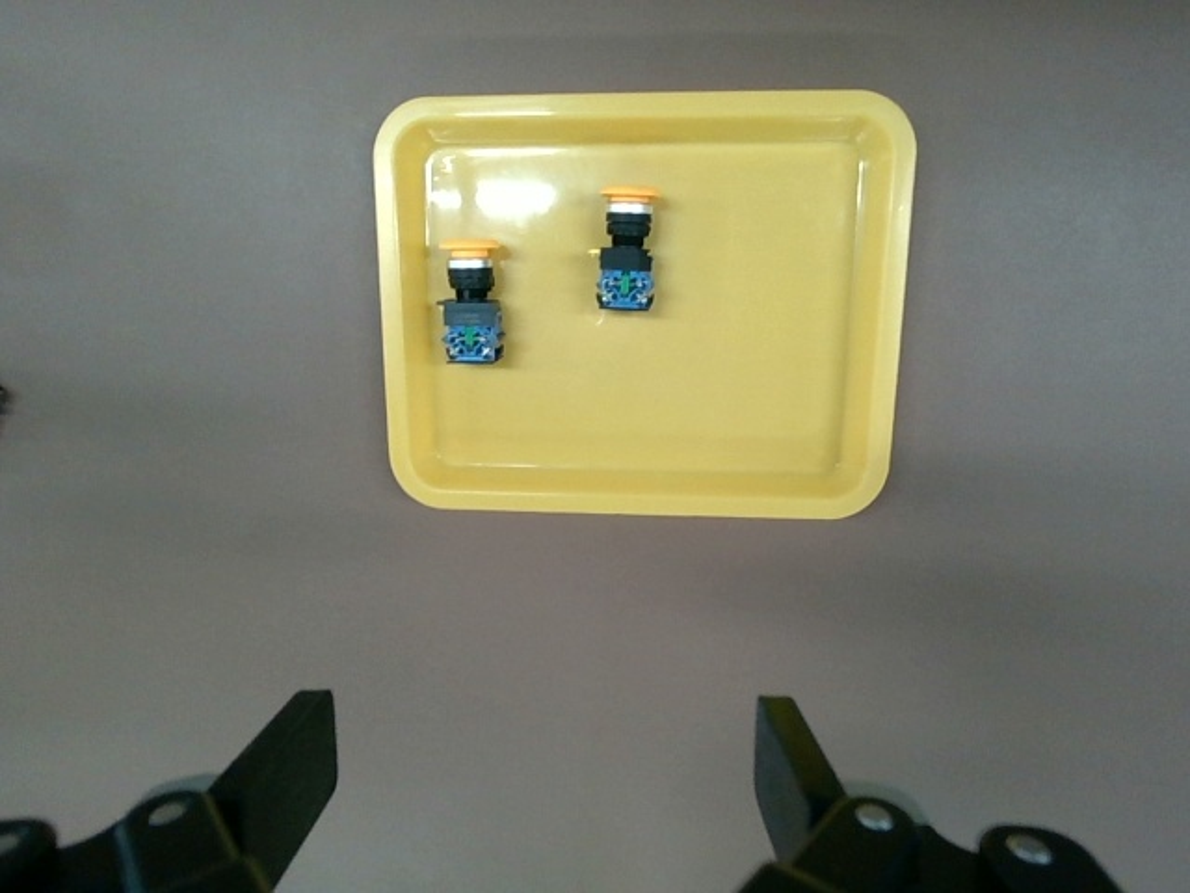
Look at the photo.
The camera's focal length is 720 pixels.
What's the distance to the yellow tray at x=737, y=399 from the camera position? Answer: 49.6 centimetres
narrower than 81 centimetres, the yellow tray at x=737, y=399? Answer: yes
